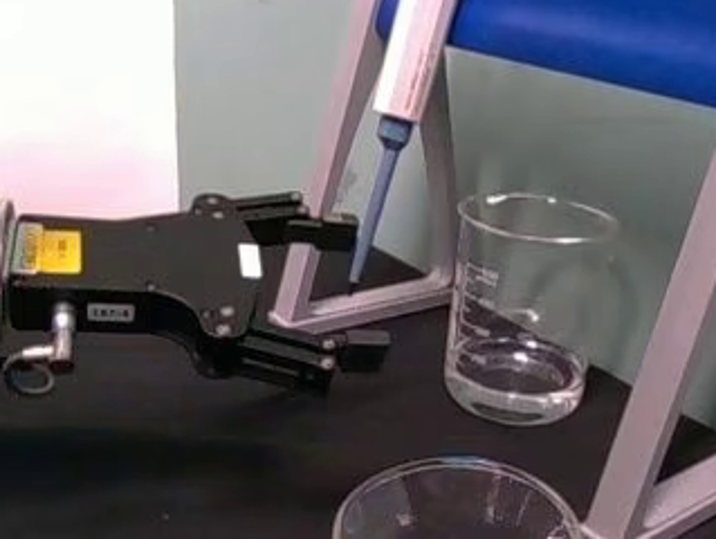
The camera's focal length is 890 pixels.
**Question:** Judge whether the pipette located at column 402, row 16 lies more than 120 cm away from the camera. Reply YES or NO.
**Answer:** NO

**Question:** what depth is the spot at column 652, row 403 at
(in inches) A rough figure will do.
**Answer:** 15 in

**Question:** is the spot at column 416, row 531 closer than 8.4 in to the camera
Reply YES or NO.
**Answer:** YES

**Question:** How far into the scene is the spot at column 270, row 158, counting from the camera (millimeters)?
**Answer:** 917 mm

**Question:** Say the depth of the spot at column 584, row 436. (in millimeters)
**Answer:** 500 mm

